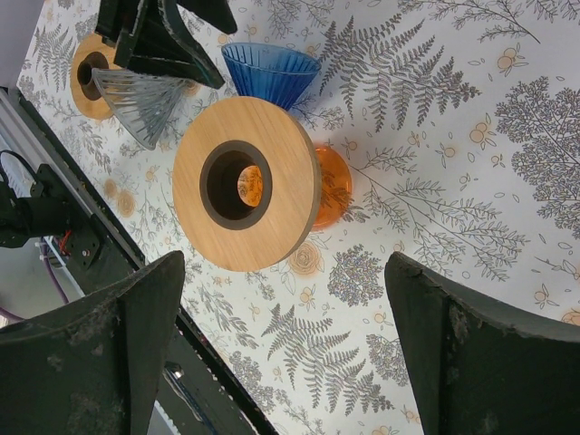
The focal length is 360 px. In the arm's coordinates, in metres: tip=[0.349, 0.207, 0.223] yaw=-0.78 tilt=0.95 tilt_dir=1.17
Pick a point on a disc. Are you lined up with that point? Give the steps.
Disc: pixel (240, 133)
Where the gripper would land if it went straight down: (387, 230)
Offset right in the picture ≈ -0.067 m
Offset up in the picture ≈ 0.072 m
Picture right, in the arm's axes = (cos(yaw), sin(yaw)) = (cos(-0.78), sin(-0.78)) = (0.711, -0.703)
Picture up, in the arm's axes = (-sin(yaw), cos(yaw)) = (0.703, 0.711)
Move = offset right × picture right + offset up × picture up = -0.067 × (0.711, -0.703) + 0.072 × (0.703, 0.711) = (0.003, 0.098) m
New position = tip + move = (0.349, 0.207) + (0.003, 0.098) = (0.352, 0.305) m
Distance to move = √(0.003² + 0.098²) = 0.098 m
Lined up (within 0.02 m)? 0.098 ≥ 0.02, so no
